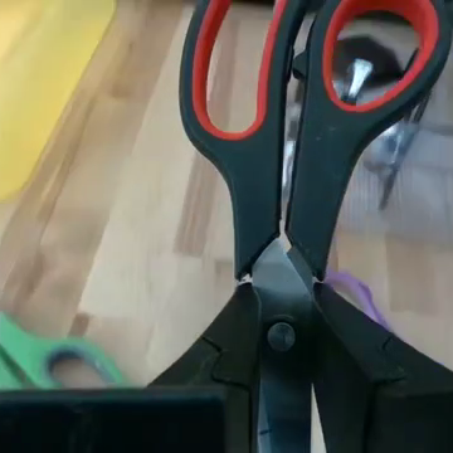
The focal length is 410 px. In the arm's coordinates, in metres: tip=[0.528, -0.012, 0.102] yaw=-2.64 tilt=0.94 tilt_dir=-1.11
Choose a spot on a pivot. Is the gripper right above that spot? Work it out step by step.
Pivot: pixel (279, 336)
Going straight down, the gripper lands at: (284, 301)
Offset right in the image ≈ -0.002 m
Offset up in the image ≈ -0.012 m
Image right, in the arm's axes = (cos(yaw), sin(yaw)) = (cos(-2.64), sin(-2.64)) = (-0.877, -0.481)
Image up, in the arm's axes = (-sin(yaw), cos(yaw)) = (0.481, -0.877)
Move = offset right × image right + offset up × image up = -0.002 × (-0.877, -0.481) + (-0.012) × (0.481, -0.877) = (-0.004, 0.011) m
New position = tip + move = (0.528, -0.012) + (-0.004, 0.011) = (0.524, -0.001) m
Distance to move = √((-0.004)² + 0.011²) = 0.012 m
Lined up (within 0.02 m)? 0.012 < 0.02, so yes
